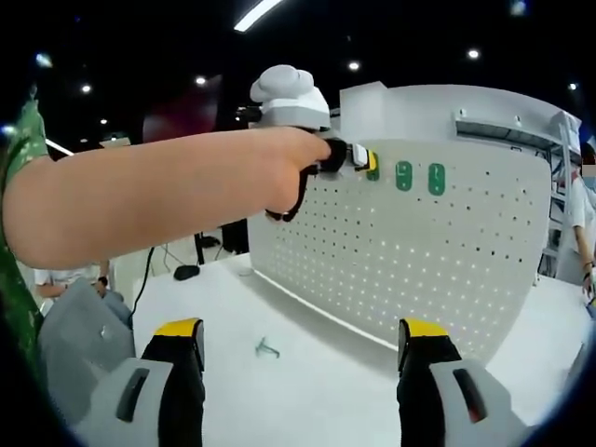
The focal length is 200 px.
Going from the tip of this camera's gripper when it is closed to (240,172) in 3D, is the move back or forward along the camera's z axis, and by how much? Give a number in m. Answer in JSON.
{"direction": "back", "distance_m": 0.017}

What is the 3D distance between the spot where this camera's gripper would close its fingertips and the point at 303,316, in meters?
0.334

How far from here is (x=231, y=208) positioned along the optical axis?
0.116 metres

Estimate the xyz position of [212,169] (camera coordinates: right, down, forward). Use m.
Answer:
(-0.049, -0.034, 0.098)

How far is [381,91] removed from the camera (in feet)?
6.798

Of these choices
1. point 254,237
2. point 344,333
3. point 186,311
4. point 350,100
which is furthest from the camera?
point 350,100

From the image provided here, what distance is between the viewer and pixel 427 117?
6.112 ft

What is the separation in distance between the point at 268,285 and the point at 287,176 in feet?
1.562

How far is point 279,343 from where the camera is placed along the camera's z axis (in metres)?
0.341

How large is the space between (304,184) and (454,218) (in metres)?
0.210

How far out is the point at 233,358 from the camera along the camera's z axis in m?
0.292

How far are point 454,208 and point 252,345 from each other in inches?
16.39

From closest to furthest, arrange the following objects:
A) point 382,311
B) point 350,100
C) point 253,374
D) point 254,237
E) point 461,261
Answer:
point 461,261 → point 253,374 → point 382,311 → point 254,237 → point 350,100

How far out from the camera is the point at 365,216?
31.8 centimetres

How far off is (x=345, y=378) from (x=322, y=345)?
0.089m

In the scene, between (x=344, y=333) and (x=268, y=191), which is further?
(x=344, y=333)

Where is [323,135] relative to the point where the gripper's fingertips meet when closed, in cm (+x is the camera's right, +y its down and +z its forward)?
(1.1, -14.8, 4.9)

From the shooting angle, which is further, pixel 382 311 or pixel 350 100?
pixel 350 100

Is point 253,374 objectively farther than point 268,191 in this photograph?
Yes

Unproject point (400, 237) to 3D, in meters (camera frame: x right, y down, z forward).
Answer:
(0.155, 0.012, 0.278)

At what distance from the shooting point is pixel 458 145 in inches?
7.18

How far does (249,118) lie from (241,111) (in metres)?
0.011

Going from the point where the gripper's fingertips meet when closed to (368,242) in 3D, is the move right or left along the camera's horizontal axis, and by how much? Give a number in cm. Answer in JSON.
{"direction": "right", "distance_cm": 10.3}

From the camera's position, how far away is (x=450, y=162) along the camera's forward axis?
0.650 ft

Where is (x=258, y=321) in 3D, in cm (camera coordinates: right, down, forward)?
(-9.6, 20.6, 40.3)

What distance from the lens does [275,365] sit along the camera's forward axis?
28.4 cm

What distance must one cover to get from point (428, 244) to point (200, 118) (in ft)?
2.783
